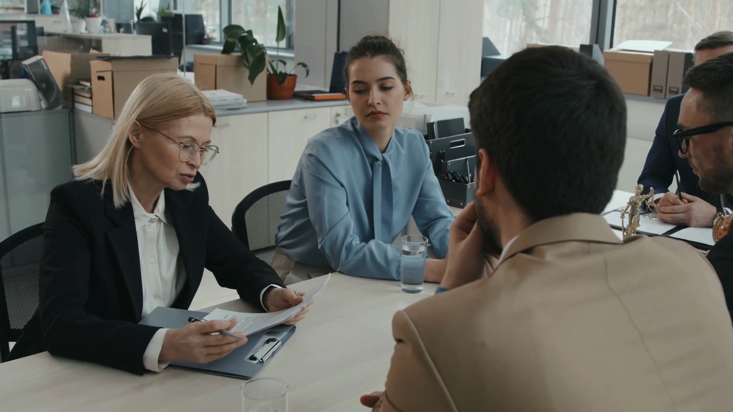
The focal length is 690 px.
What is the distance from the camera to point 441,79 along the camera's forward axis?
186 inches

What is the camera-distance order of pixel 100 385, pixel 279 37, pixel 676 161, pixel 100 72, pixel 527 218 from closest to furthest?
pixel 527 218 → pixel 100 385 → pixel 676 161 → pixel 100 72 → pixel 279 37

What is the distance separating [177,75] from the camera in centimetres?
178

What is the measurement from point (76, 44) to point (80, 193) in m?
3.51

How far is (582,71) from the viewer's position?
0.91 meters

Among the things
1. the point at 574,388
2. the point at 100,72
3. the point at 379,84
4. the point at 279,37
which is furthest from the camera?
the point at 279,37

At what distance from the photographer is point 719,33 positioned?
290 cm

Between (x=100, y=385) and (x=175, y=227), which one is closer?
(x=100, y=385)

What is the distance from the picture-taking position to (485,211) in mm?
1009

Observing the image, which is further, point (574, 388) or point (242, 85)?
point (242, 85)

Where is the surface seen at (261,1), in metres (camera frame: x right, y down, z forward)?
(-0.87, -1.69, 5.66)

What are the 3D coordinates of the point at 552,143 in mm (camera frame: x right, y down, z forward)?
(238, -80, 876)

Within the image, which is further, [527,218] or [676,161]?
[676,161]

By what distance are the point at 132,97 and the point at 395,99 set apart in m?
0.85

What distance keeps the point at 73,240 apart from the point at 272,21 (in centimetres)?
453

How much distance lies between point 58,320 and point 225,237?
541 mm

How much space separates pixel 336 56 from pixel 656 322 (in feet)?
12.0

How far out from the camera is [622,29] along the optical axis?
4.81 meters

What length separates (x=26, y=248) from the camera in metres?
1.67

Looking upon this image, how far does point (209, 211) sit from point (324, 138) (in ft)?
1.51

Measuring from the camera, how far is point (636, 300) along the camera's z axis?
849mm

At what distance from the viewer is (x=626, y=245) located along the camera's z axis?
2.96ft

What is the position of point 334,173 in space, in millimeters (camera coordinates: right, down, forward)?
(-96, -96, 2035)
